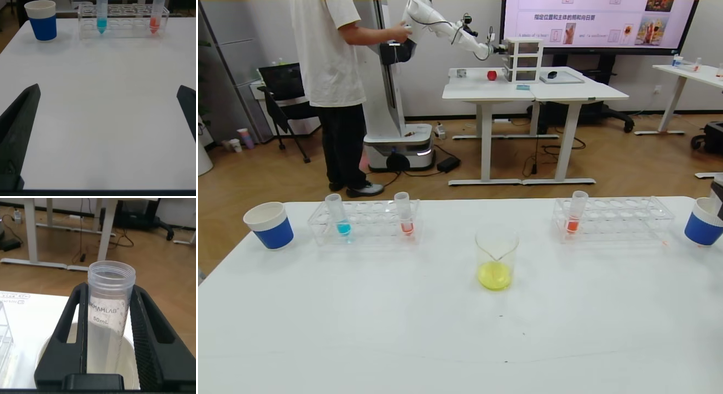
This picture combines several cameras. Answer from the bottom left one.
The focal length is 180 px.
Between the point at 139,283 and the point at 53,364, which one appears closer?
the point at 53,364

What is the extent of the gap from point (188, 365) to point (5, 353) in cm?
19.4

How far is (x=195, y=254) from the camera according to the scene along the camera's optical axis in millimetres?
2388

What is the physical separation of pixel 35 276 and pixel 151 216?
7.139 feet

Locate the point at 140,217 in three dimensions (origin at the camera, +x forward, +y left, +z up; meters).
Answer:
(2.714, -0.653, 1.194)

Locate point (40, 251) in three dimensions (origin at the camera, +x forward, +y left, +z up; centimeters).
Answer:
(182.7, 60.2, 46.1)

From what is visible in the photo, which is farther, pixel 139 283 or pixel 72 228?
pixel 72 228

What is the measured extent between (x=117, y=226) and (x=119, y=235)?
0.331 meters

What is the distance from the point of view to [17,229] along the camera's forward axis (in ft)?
7.055

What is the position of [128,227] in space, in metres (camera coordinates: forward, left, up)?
(2.771, -0.471, 1.066)

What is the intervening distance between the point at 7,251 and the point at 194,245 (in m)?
2.538

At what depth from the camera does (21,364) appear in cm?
20.7

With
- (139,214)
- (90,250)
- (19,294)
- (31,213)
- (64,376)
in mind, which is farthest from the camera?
(139,214)

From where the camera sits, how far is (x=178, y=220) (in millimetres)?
3107

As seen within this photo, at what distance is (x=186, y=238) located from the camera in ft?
9.391

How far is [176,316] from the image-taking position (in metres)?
1.388

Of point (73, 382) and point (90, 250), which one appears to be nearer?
point (73, 382)

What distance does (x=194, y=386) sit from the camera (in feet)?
0.242

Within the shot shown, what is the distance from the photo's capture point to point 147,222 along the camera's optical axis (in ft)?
8.838

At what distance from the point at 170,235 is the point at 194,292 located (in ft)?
4.039

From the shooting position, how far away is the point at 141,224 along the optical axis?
2717 mm

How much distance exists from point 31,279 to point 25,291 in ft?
0.547

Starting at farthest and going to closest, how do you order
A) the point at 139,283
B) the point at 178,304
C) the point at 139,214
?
the point at 139,214
the point at 139,283
the point at 178,304
